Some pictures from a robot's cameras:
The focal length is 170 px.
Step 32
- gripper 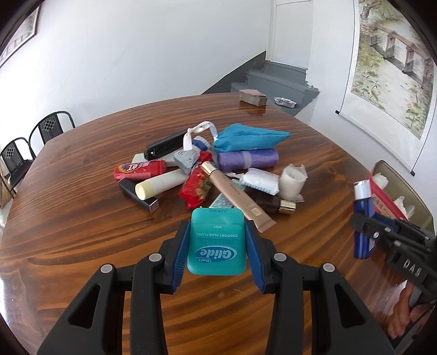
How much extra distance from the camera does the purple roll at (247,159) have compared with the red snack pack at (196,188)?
5.3 centimetres

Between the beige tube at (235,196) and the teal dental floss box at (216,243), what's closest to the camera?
the teal dental floss box

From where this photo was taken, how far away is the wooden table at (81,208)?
21.9 centimetres

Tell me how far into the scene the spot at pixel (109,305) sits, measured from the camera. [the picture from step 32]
4.3 centimetres

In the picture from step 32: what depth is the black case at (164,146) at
28.5 centimetres

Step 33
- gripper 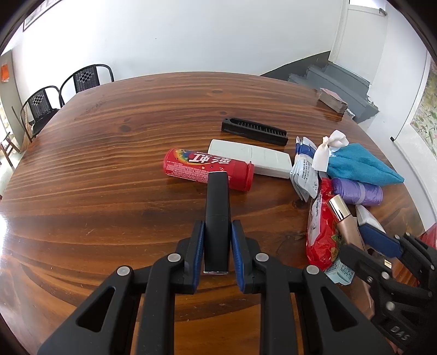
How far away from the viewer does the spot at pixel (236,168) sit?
15.9 centimetres

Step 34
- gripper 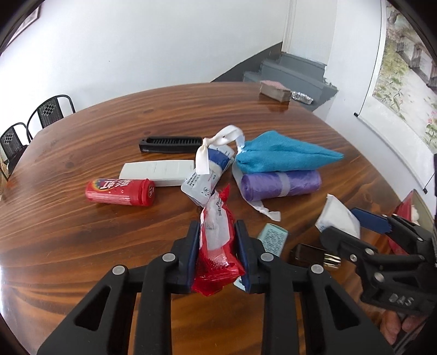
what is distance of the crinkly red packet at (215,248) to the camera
8.8 centimetres

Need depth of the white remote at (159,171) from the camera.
20.7 centimetres

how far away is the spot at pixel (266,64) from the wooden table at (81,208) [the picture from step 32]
231.2 centimetres

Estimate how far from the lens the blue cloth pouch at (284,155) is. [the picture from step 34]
17.9 centimetres

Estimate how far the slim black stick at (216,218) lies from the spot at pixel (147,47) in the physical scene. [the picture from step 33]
180.4 centimetres

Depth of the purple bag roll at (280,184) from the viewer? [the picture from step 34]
18.8 centimetres

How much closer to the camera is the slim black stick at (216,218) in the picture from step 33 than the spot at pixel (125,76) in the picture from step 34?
112.6 centimetres

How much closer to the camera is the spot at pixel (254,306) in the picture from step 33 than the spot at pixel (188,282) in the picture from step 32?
5.0 centimetres

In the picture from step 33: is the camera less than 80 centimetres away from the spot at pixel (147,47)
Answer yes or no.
no

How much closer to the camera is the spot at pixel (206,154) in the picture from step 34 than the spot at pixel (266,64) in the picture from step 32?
152.4 centimetres

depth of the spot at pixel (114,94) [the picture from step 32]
136.7 centimetres

